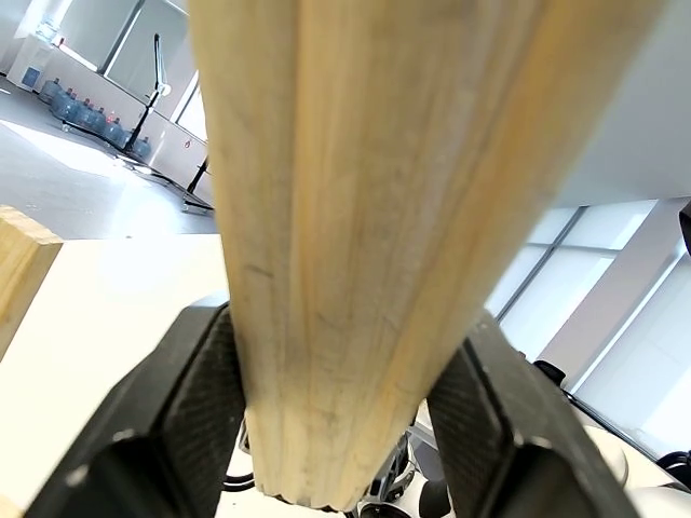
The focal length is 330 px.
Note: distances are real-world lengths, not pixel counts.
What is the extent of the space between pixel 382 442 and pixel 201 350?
0.181 ft

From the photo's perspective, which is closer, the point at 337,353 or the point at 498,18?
the point at 498,18

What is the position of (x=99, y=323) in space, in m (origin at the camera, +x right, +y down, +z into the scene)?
(-0.383, 0.074, 0.514)

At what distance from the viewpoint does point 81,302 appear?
53.1 centimetres

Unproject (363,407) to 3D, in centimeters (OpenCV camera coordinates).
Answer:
(0.4, 3.1, 7.7)

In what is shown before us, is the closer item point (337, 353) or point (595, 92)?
point (595, 92)

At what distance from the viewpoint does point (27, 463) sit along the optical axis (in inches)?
11.34

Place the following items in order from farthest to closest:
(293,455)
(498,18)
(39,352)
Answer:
1. (39,352)
2. (293,455)
3. (498,18)

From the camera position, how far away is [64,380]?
39.1cm

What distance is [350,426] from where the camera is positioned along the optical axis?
0.270 feet

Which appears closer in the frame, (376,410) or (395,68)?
(395,68)

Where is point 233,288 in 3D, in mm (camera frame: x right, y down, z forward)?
(-21, 2, 61)

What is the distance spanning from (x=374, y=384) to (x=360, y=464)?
40 millimetres

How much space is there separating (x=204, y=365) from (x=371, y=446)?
0.173 ft

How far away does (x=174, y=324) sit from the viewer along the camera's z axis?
69 millimetres

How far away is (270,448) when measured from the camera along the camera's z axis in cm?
9.6

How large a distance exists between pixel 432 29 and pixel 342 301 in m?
0.039

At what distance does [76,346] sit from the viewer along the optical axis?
17.59 inches

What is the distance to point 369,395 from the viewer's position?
0.074 metres

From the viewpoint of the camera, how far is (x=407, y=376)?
0.065 meters

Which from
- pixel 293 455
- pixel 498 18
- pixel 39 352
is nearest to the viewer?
pixel 498 18

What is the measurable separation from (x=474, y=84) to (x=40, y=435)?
0.459 metres
